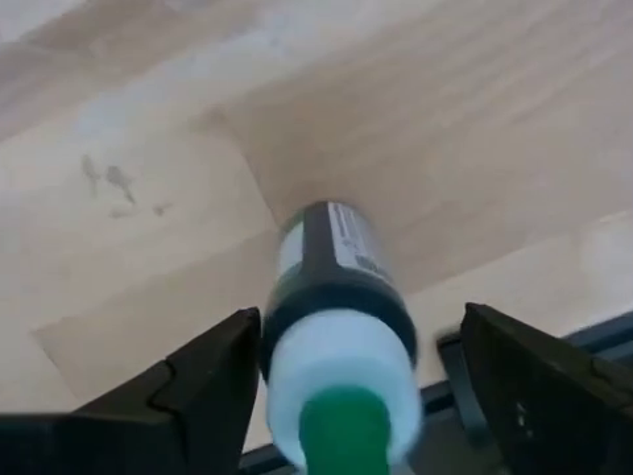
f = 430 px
The green-tipped bottle located at x=335, y=310 closer than 17 cm to the lens? Answer in JSON.

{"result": true}

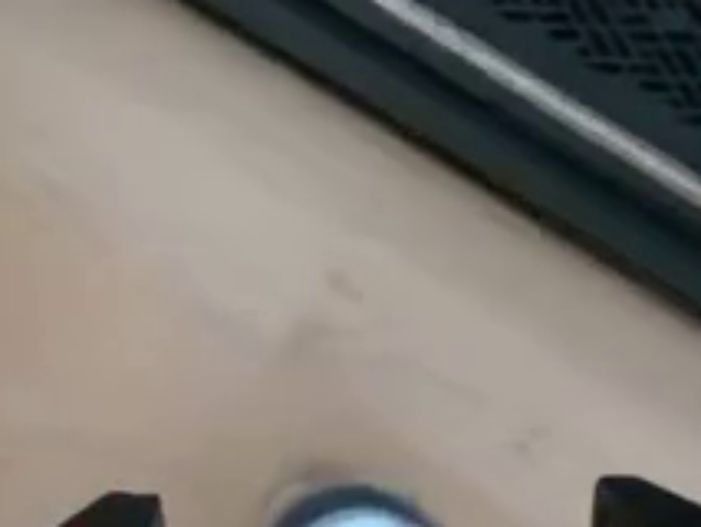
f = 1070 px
The surface at x=83, y=383 closer than 10 cm to the lens? Answer in JSON.

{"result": false}

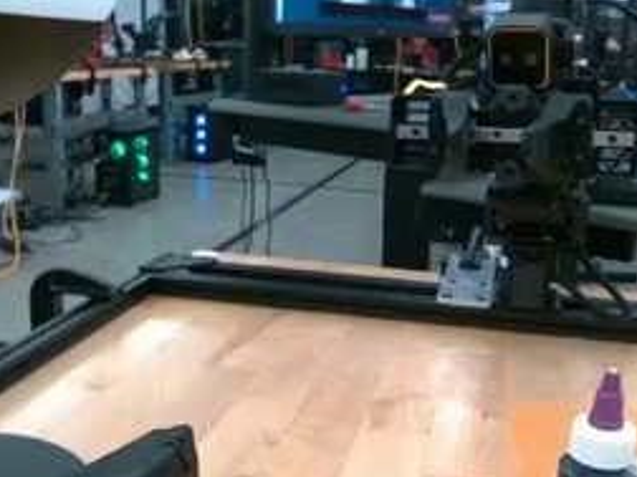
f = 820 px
The surface at x=150, y=235 closer than 200 cm to the lens? Answer in JSON.

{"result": false}

